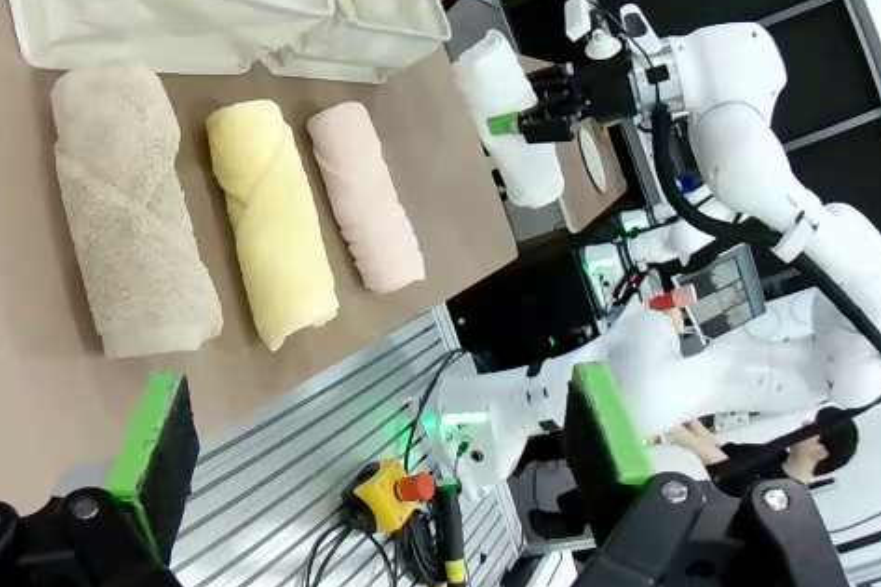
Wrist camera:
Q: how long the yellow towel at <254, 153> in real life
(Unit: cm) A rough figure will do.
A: 20 centimetres.
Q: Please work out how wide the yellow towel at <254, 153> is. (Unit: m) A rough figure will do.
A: It measures about 0.07 metres.
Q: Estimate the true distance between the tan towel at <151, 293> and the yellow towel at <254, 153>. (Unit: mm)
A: It's about 196 millimetres.
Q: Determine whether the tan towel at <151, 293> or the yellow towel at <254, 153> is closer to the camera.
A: The tan towel is closer to the camera.
